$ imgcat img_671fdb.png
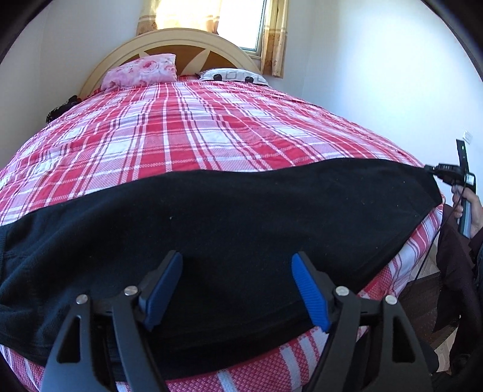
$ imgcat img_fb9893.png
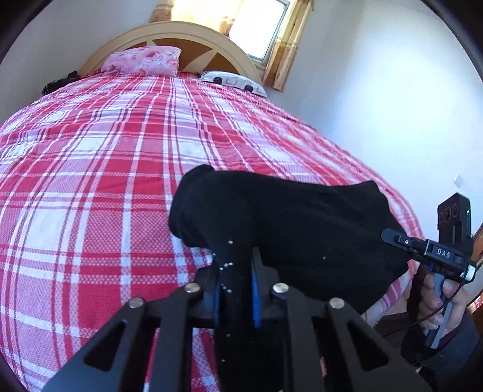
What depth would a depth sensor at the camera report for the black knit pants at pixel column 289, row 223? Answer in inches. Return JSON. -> {"value_in": 5.7}
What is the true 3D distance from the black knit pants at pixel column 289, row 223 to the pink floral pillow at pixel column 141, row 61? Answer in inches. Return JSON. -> {"value_in": 51.4}
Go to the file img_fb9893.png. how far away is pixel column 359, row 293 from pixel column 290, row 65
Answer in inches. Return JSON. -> {"value_in": 82.1}
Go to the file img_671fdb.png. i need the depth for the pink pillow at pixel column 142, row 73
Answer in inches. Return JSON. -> {"value_in": 34.1}
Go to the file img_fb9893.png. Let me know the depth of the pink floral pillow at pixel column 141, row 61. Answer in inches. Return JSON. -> {"value_in": 31.1}
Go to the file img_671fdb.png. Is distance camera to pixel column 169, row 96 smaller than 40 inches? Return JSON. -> {"value": true}
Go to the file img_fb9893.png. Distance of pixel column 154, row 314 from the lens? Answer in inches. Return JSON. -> {"value_in": 2.5}
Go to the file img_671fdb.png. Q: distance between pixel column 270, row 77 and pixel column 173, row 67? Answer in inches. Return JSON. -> {"value_in": 46.0}
